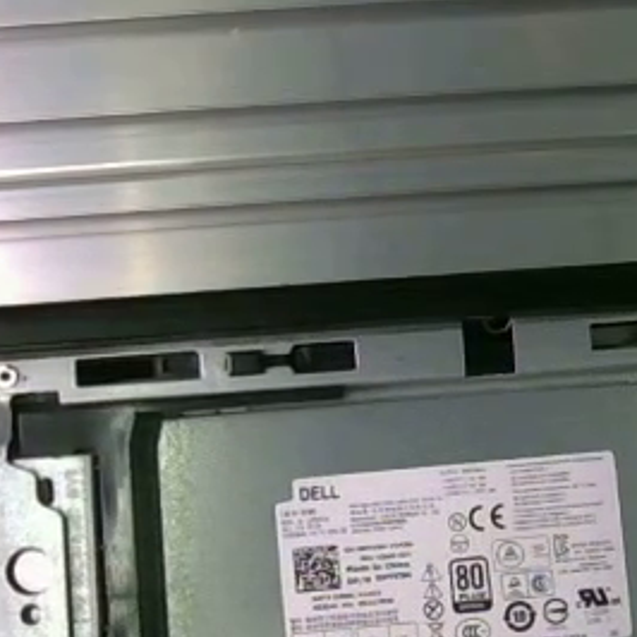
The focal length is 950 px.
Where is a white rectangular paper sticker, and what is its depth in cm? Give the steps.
Position in the image: (453, 561)
Opposite edges: (280, 576), (621, 545)
Apparent span = √((621 - 280)² + (576 - 545)²) = 342 px
Actual span ≈ 7.7 cm
Distance from the camera = focal length · actual span / apparent span = 950 · 7.7 / 342 = 21.4 cm
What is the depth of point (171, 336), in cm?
20.4
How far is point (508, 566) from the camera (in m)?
0.21
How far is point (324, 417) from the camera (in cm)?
21.3
